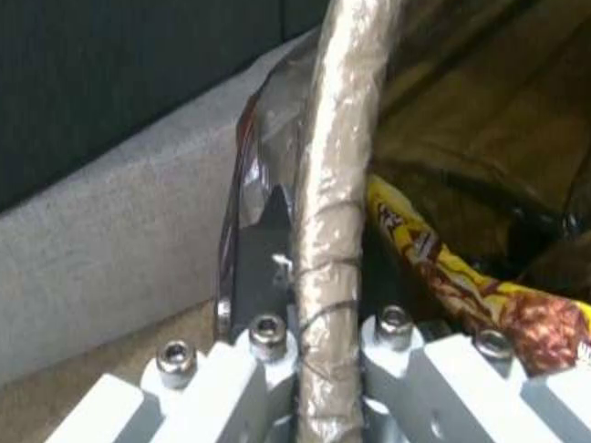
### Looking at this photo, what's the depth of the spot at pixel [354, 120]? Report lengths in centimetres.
I'd estimate 10.5 cm.

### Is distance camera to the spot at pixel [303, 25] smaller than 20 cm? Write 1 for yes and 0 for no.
0

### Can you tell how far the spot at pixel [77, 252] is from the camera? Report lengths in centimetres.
The camera is 35.3 cm from the spot at pixel [77, 252].

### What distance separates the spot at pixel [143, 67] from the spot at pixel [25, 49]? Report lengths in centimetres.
approx 8.1 cm

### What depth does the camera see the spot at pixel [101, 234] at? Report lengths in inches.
It's about 13.9 in away.

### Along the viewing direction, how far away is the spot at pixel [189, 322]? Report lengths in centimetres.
About 46.6 cm from the camera.

